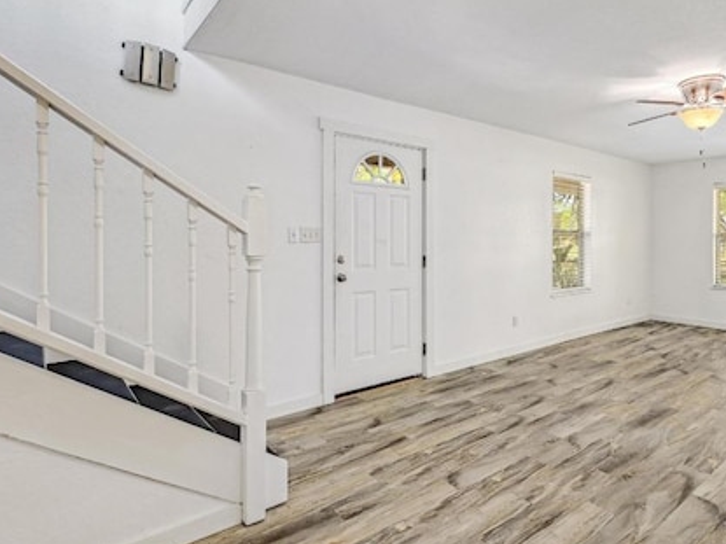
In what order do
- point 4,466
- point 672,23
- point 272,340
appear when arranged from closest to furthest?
point 4,466
point 672,23
point 272,340

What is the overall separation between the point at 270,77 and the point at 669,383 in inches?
160

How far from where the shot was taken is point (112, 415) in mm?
1806

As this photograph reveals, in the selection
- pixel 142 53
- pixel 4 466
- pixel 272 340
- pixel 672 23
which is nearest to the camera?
pixel 4 466

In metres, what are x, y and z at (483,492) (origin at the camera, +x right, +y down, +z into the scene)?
(0.63, 1.09, 2.17)

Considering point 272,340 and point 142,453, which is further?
point 272,340

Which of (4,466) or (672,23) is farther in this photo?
(672,23)

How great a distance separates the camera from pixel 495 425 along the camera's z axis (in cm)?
288

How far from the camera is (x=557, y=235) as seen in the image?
201 inches

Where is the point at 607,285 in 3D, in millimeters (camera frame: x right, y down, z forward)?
(3418, 192, 5533)

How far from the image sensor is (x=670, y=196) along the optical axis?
18.9ft

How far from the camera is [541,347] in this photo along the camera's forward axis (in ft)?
15.7

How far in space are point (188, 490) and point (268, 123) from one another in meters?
2.25

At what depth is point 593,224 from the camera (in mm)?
5281

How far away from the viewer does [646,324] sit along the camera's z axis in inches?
227

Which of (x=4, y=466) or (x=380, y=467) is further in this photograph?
(x=380, y=467)

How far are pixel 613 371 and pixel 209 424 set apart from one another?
350 centimetres

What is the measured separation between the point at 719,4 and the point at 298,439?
339cm

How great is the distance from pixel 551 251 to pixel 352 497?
3.74 meters

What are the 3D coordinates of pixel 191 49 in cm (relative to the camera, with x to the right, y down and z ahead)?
(-104, -140, 283)

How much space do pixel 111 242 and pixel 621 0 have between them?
3.03 metres

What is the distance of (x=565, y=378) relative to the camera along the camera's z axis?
147 inches

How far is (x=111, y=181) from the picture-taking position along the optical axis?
2678 mm
